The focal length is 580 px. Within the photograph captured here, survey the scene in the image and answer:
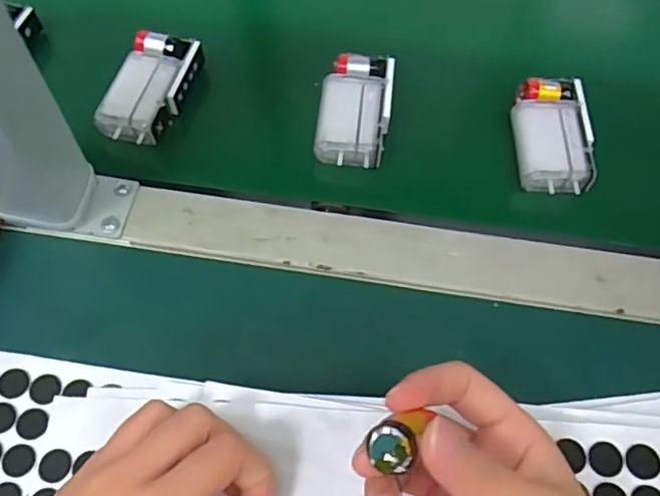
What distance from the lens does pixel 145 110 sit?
35.7cm

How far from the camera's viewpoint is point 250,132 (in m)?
0.868

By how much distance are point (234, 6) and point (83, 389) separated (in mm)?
633

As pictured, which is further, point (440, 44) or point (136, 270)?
point (440, 44)

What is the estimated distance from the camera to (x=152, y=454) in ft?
0.739

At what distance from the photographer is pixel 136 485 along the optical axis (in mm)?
210

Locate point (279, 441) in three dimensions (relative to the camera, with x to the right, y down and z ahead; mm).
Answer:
(-23, 88, 265)

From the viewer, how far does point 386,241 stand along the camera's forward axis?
0.340 metres

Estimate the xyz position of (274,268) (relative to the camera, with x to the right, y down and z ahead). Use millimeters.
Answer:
(-31, 12, 329)

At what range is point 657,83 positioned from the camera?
30.52 inches

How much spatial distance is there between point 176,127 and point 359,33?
53.6 centimetres

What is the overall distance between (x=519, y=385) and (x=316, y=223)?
0.475 ft

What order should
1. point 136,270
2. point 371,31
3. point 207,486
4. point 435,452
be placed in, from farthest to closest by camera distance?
point 371,31 > point 136,270 > point 207,486 > point 435,452

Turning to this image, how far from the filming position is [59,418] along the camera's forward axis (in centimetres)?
28.3

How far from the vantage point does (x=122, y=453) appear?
0.226 meters

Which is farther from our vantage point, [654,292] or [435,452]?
[654,292]

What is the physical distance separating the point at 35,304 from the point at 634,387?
32.3 cm

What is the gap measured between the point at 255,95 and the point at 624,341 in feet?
2.147

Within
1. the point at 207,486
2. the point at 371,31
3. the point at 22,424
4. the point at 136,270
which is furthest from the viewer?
the point at 371,31

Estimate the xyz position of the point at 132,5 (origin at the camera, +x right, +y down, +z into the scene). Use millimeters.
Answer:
(-250, -307, 737)

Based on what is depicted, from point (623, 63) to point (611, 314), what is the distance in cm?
58.3

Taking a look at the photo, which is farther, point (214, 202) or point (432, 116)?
point (432, 116)

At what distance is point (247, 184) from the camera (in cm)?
89.0
